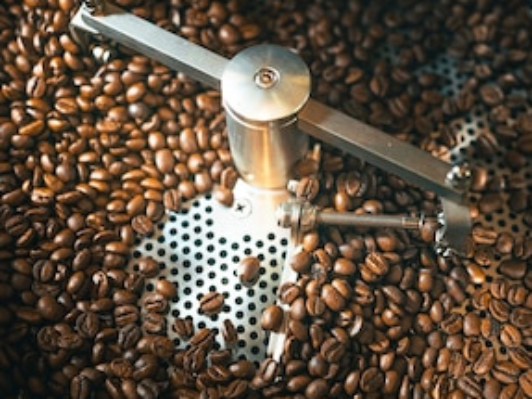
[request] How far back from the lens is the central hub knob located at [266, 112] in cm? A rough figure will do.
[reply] 52 cm
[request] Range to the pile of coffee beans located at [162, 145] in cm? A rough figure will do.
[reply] 59 cm
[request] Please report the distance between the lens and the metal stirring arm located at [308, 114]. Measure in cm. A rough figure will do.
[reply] 53 cm
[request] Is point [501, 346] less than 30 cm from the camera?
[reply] no
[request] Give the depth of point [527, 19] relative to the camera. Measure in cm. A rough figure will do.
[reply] 61 cm
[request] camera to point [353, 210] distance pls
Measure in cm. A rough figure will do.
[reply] 57 cm
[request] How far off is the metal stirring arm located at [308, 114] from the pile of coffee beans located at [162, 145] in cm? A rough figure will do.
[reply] 9 cm
